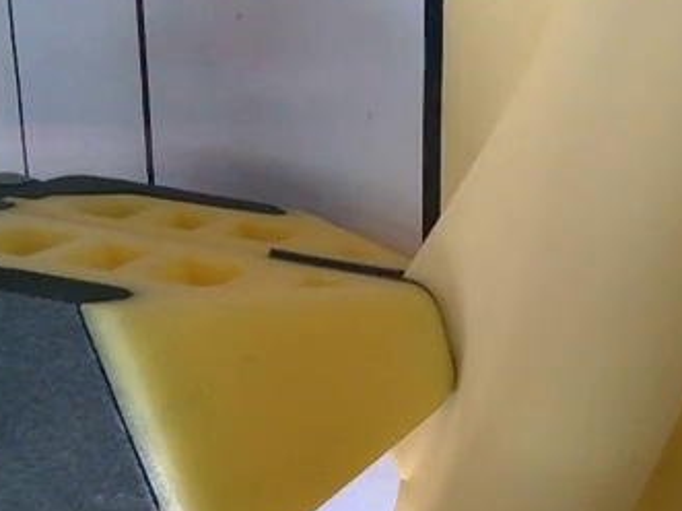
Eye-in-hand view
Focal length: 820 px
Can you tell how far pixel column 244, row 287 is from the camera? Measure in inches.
3.8 in.

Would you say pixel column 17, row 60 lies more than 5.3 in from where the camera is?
Yes.

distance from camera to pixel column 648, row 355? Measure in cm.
7.6 cm.

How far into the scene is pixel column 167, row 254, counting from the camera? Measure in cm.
10.7 cm.

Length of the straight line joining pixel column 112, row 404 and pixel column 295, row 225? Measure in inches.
1.9 in.

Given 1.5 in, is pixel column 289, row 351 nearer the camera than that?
No.

